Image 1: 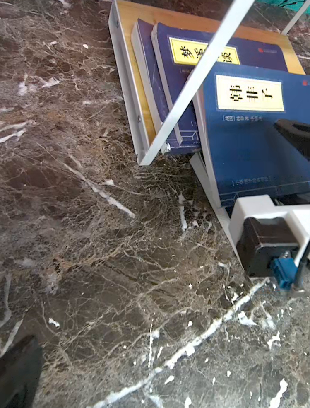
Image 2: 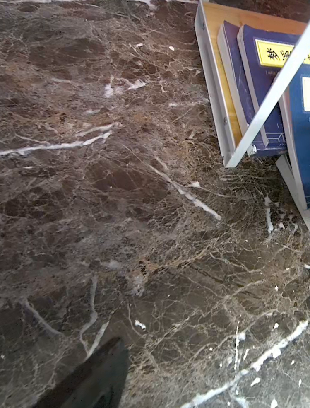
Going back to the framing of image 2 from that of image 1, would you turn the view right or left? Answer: left
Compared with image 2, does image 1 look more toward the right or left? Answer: right
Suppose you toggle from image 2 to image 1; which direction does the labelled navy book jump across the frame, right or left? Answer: left
